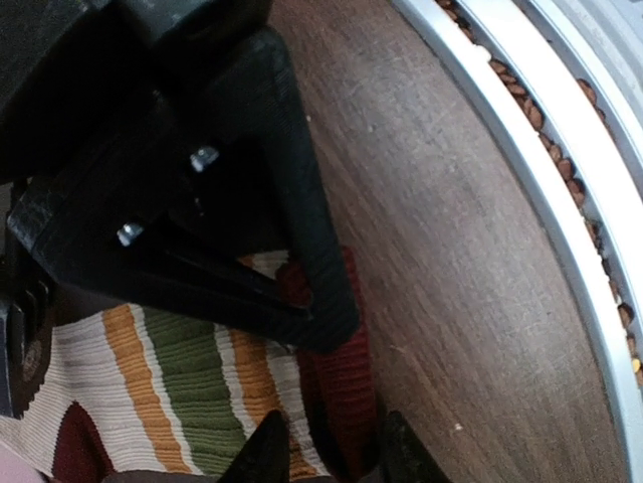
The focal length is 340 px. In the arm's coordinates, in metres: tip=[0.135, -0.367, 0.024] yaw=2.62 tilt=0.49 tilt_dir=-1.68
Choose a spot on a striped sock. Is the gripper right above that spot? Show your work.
Striped sock: at (192, 373)
Going straight down, the gripper lands at: (336, 422)
Error right in the image ≈ -0.057 m
Error up in the image ≈ 0.007 m
Image right, in the arm's axes = (cos(yaw), sin(yaw)) = (cos(2.62), sin(2.62)) = (-0.867, 0.498)
Image up, in the arm's axes = (-sin(yaw), cos(yaw)) = (-0.498, -0.867)
Move = error right × image right + error up × image up = -0.057 × (-0.867, 0.498) + 0.007 × (-0.498, -0.867) = (0.046, -0.034) m
Target = tip + move = (0.135, -0.367) + (0.046, -0.034) = (0.181, -0.401) m
Distance to move = √(0.046² + (-0.034)²) = 0.057 m
Lined up (within 0.02 m)? 0.057 ≥ 0.02, so no
